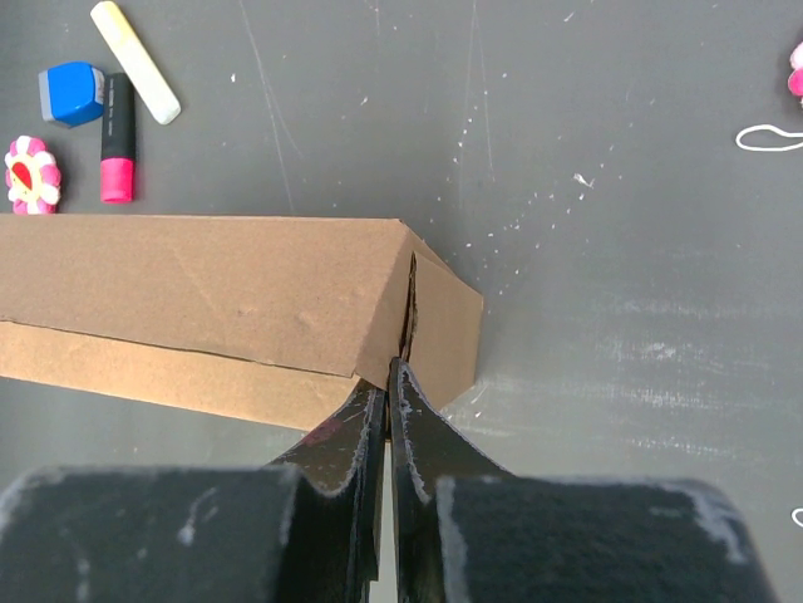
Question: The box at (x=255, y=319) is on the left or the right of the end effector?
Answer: left

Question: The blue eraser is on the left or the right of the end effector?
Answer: left

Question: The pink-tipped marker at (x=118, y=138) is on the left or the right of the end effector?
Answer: left

